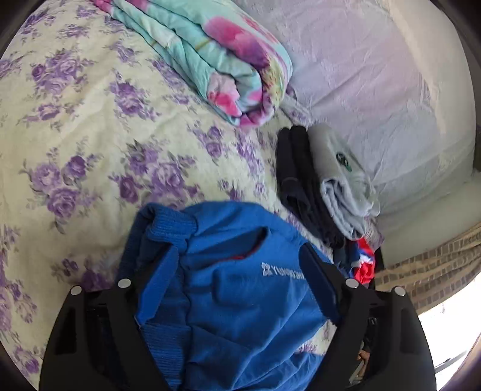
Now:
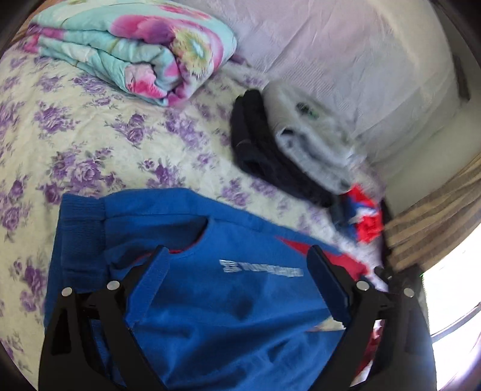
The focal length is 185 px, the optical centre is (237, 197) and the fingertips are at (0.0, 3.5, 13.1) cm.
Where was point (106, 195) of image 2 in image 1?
[188, 207]
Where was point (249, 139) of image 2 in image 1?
[296, 178]
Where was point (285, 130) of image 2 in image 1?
[330, 180]
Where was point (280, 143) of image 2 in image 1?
[322, 189]
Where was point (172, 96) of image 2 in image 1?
[245, 119]
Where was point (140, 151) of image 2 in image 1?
[218, 168]
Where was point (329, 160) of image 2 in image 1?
[353, 211]
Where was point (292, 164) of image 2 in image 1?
[325, 208]
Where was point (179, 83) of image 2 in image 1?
[255, 109]
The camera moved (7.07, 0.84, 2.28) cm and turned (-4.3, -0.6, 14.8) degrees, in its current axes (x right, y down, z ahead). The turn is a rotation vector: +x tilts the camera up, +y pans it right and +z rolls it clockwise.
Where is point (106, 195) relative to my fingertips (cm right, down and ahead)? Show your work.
In image 1: (188, 207)
Lens distortion: too large to triangulate
Depth: about 11.2 cm
Right of the camera: about -9.7 cm
Down from the camera: about -0.1 cm
Offset = (right, down, depth) - fingertips = (-9.7, -0.1, 11.2) - (0.0, 3.5, 13.1) = (-9.7, -3.6, -1.9) cm
Between the fingers? no
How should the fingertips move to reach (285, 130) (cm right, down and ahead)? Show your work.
In image 1: (330, 180)
Lens distortion: too large to triangulate
Depth: about 25.9 cm
Right of the camera: about 7.1 cm
Down from the camera: about -10.1 cm
Offset = (right, down, depth) - fingertips = (7.1, -10.1, 25.9) - (0.0, 3.5, 13.1) = (7.1, -13.6, 12.8) cm
Between the fingers? no
